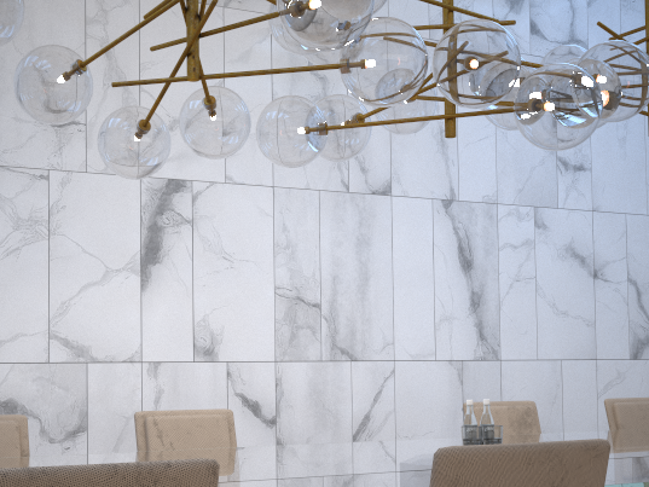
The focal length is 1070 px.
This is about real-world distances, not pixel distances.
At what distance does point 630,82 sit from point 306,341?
169 inches

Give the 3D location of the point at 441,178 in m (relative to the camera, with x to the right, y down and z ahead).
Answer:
(0.91, -0.50, 8.44)

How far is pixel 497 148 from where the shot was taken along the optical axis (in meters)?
8.75

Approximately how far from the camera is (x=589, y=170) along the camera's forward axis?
920 centimetres

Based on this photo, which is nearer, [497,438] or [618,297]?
[497,438]

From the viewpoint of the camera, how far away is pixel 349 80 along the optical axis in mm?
3455

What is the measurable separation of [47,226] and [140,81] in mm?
3395

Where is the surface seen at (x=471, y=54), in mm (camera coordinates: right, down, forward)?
(456, -583, 3415)

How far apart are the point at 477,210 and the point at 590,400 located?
1884mm

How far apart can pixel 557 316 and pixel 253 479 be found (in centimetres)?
603

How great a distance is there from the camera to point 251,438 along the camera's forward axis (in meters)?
7.40

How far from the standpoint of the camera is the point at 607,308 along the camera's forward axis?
9.14m

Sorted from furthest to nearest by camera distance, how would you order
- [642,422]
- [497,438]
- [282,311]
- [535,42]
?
[535,42] > [282,311] > [642,422] > [497,438]

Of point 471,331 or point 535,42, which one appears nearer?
point 471,331

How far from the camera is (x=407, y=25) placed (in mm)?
3451

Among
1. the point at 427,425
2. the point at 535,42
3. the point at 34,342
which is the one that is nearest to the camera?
the point at 34,342

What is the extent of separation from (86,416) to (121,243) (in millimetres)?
1167

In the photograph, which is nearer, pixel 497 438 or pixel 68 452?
pixel 497 438

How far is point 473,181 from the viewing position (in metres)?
8.59

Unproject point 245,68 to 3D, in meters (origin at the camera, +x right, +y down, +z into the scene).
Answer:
(-0.56, -1.24, 7.71)

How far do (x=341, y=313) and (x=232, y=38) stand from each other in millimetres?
2118

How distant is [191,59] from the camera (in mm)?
3629

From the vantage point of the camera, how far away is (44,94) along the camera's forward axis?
377cm
